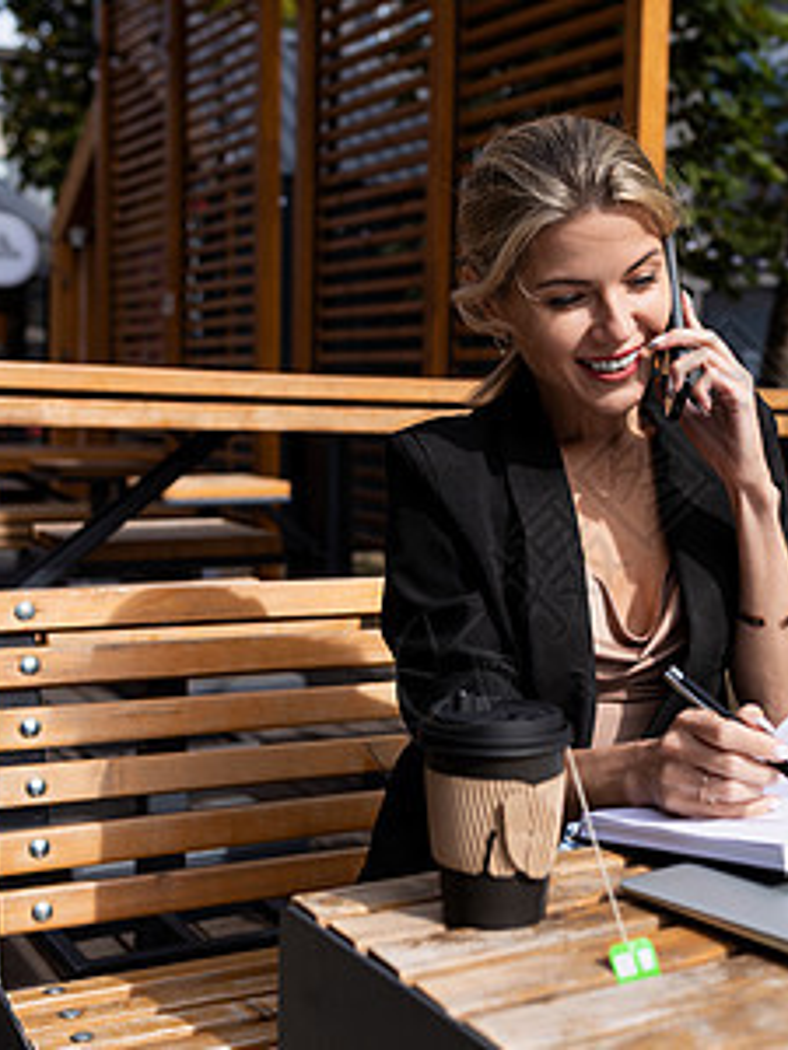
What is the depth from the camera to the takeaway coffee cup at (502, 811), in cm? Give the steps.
Edges: (494, 697), (486, 930)
Real size across the line of sight ≈ 18.7 cm
Size in the image = √((494 − 486)² + (930 − 697)²) = 233 px
Focal length ≈ 1450 px
Depth = focal length × real size / size in the image = 1450 × 18.7 / 233 = 116.4 cm
